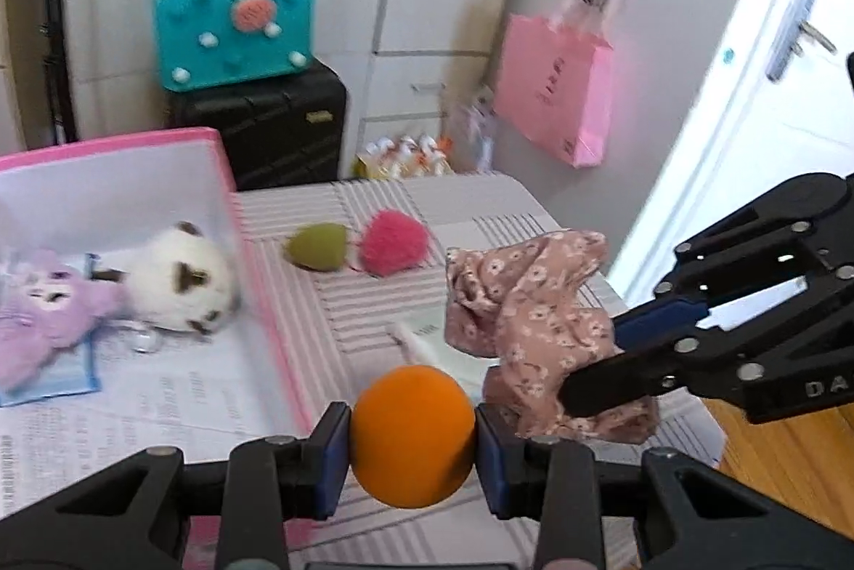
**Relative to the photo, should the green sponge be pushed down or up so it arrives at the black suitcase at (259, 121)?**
up

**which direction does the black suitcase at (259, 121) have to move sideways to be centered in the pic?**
right

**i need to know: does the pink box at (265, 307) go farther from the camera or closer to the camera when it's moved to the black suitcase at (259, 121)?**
farther

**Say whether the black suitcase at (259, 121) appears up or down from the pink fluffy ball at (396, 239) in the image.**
up

